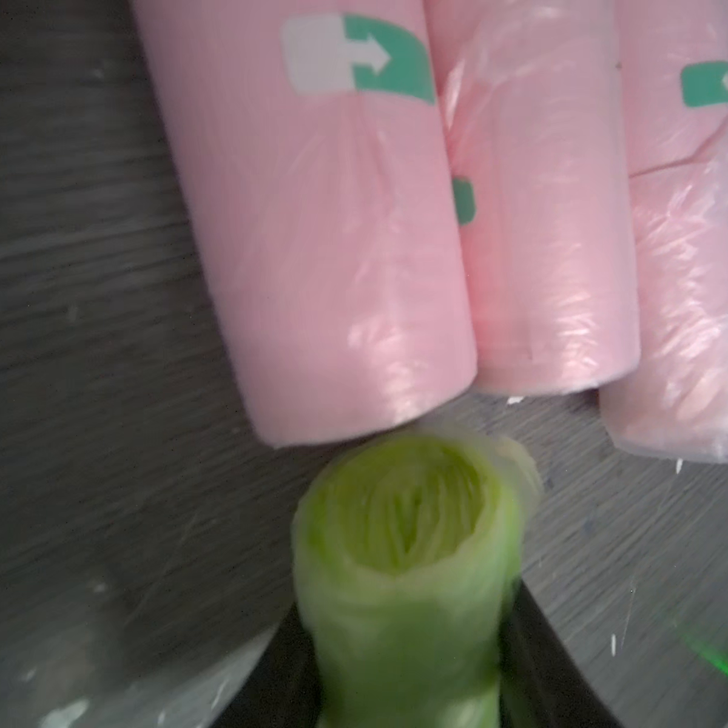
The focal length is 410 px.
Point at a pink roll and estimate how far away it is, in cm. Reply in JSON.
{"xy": [296, 97], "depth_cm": 5.9}
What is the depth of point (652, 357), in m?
0.116
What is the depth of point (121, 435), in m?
0.087
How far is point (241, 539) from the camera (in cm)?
10.0
